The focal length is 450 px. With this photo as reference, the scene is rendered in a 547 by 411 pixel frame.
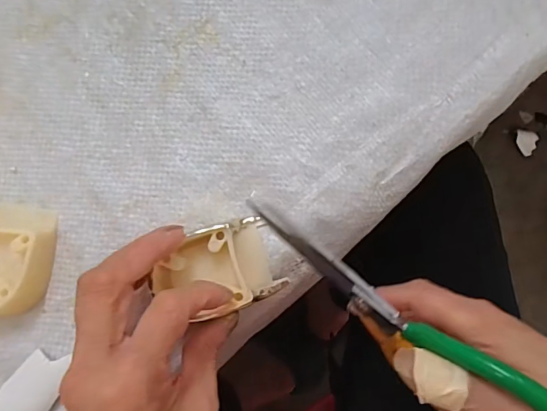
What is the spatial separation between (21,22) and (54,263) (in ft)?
0.499

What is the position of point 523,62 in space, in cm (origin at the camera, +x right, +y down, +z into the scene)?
(14.1, -8.0, 24.5)

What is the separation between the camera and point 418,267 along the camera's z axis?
0.466m

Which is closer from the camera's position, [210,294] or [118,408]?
[118,408]

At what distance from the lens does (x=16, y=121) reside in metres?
0.283

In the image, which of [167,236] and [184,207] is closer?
[167,236]

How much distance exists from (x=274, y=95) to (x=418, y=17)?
95mm

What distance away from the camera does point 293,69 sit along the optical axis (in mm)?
264

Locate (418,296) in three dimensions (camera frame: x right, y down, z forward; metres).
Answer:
(0.075, 0.047, 0.229)

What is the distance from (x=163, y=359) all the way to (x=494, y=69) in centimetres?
22.8

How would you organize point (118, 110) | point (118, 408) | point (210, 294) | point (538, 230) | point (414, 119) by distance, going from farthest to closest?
point (538, 230)
point (118, 110)
point (414, 119)
point (210, 294)
point (118, 408)

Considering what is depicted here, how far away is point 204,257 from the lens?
25.4cm

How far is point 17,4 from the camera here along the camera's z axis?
293mm

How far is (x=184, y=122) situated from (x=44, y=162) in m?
0.088

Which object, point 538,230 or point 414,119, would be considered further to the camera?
point 538,230

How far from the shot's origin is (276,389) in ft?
2.222

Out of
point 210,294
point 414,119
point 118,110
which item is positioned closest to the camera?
point 210,294

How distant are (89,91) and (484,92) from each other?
0.761 feet

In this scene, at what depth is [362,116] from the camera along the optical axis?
0.837 feet

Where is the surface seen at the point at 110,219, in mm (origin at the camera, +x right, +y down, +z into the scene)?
(-95, 8, 269)

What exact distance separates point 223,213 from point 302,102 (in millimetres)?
79

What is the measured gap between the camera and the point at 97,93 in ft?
0.914

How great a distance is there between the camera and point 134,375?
185 millimetres
